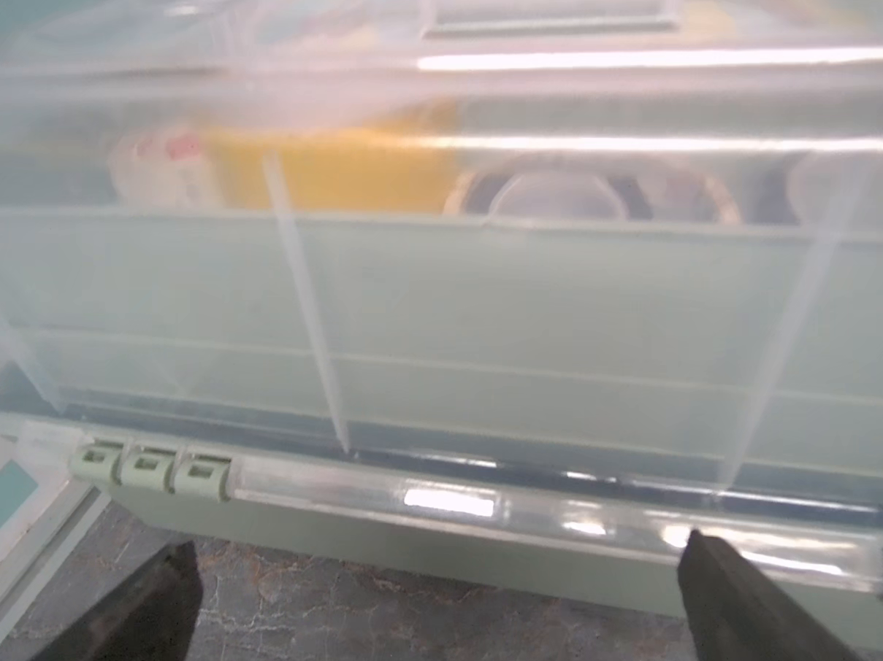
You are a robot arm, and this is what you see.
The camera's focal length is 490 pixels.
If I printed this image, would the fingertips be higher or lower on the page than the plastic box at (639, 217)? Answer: lower
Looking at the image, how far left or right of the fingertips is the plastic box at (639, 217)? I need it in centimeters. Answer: right 4
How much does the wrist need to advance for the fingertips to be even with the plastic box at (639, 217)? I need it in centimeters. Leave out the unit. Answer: 3
